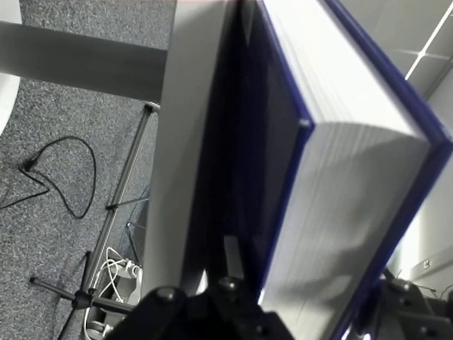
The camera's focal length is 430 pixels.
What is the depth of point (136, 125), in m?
2.05
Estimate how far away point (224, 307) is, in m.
0.11
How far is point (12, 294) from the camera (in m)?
1.27
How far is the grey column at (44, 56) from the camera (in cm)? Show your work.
Real span ≈ 8.4 cm
Endpoints: (40, 79), (49, 29)
Apparent span = √((49 - 40)² + (79 - 29)²) = 51 px
Depth = focal length × real span / apparent span = 430 × 8.4 / 51 = 70.8 cm
